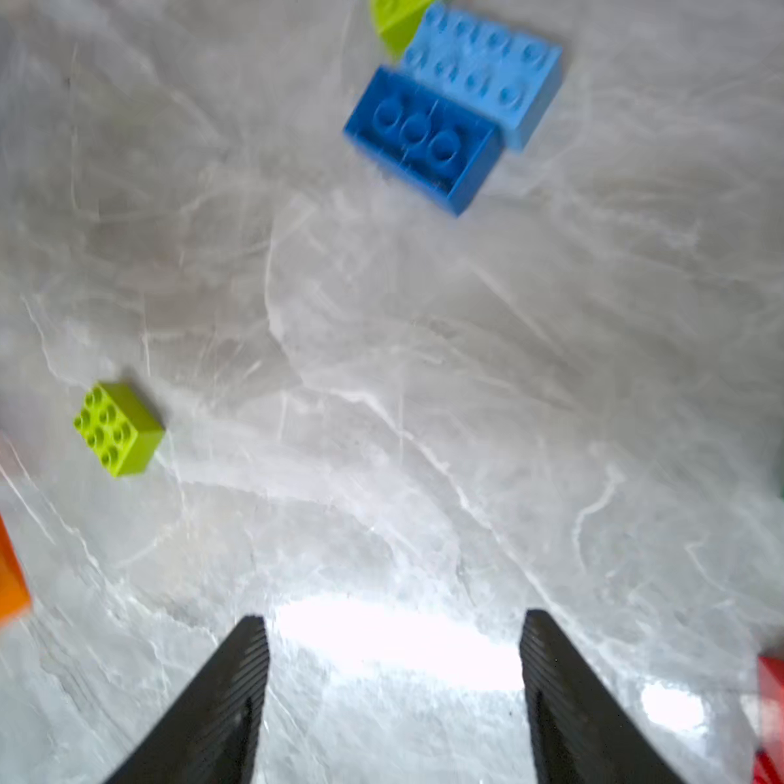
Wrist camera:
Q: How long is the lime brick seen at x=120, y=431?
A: 5.3 cm.
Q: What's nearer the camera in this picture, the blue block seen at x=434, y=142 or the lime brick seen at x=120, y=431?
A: The blue block.
